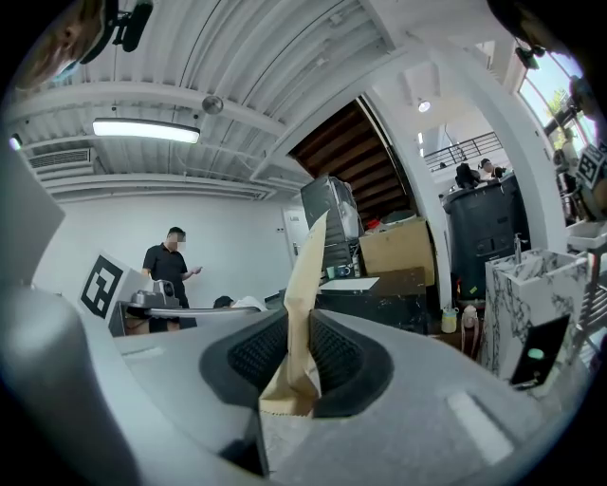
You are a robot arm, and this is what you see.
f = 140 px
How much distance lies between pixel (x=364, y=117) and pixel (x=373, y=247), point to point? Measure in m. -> 1.69
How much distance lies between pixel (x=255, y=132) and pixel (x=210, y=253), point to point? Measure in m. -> 1.99
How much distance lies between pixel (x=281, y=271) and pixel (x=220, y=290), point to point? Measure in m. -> 1.30
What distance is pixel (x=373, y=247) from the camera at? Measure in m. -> 1.05
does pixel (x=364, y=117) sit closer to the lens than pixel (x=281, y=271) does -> yes
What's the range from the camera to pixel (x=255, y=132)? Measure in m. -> 1.65
